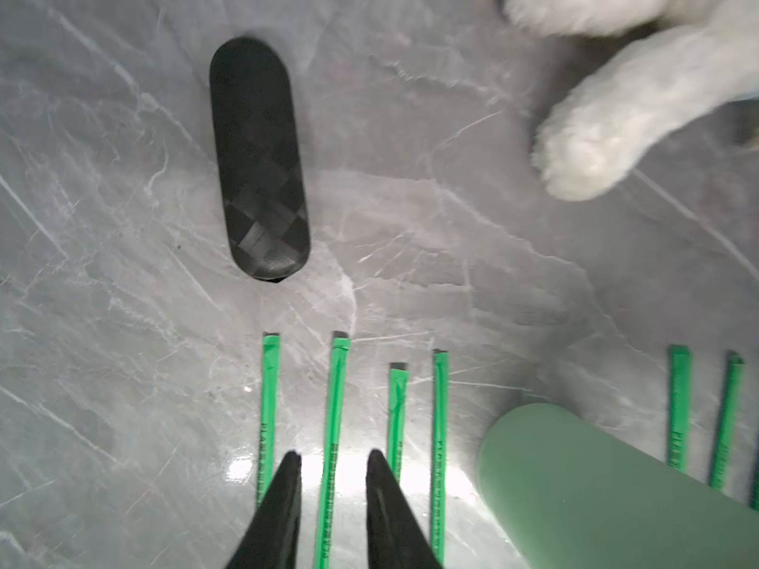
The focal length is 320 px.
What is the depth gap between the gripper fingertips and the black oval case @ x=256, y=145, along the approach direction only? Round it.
roughly 18 cm
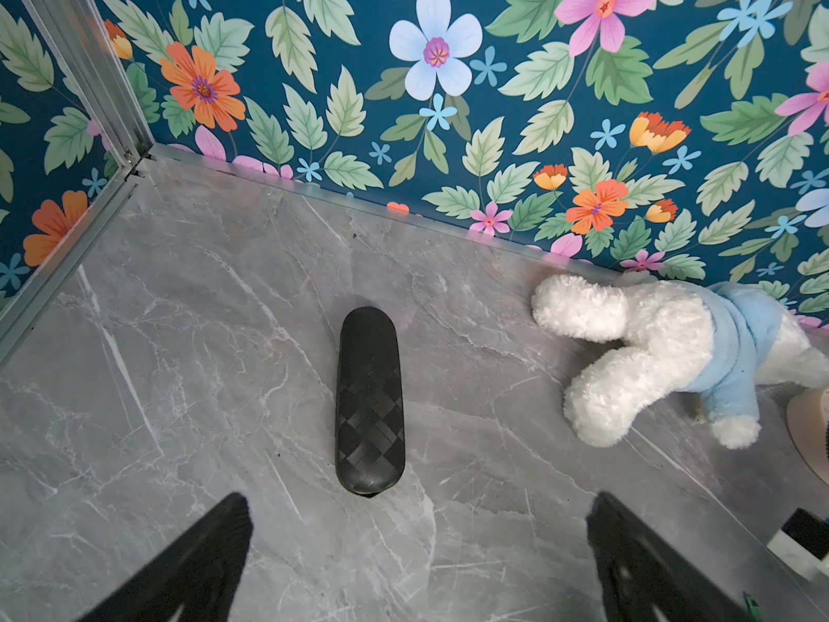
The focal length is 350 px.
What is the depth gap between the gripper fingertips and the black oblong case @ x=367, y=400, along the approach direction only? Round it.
roughly 18 cm
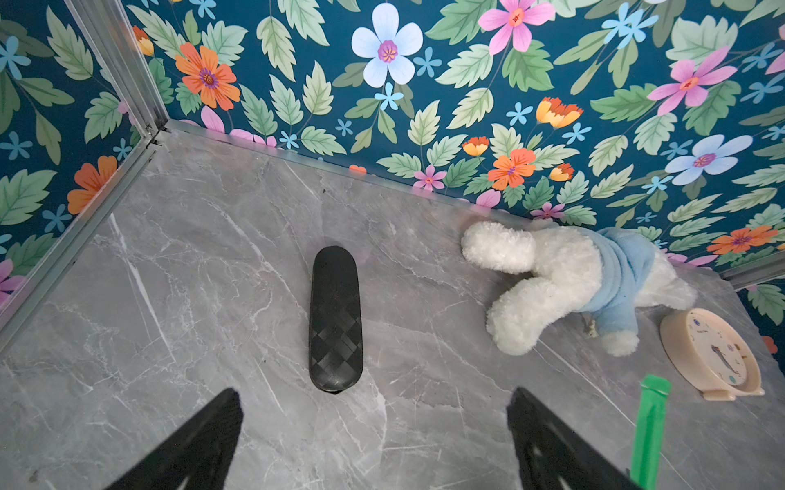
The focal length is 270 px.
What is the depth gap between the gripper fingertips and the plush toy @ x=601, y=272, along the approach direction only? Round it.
roughly 24 cm
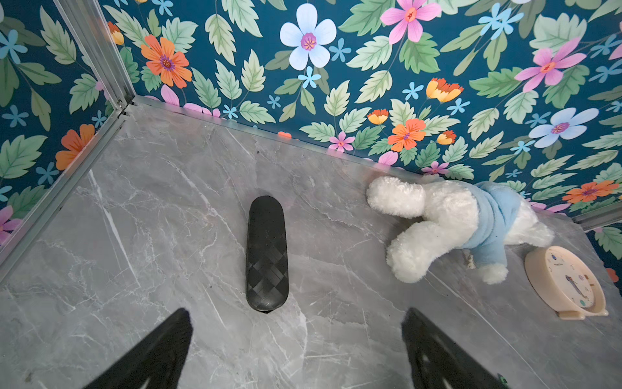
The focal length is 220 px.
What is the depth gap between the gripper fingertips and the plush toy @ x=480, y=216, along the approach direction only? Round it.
roughly 24 cm
